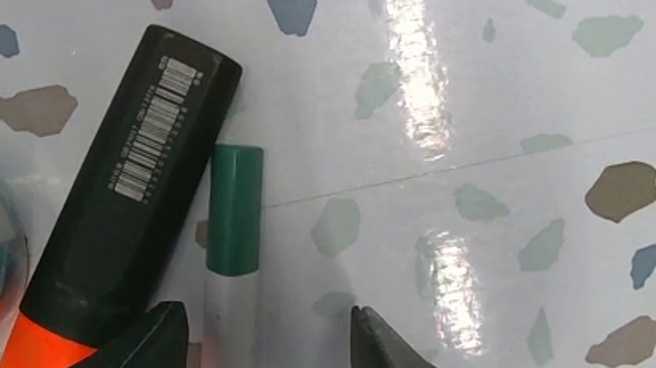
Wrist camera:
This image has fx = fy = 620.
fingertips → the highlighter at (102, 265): 4.0 cm
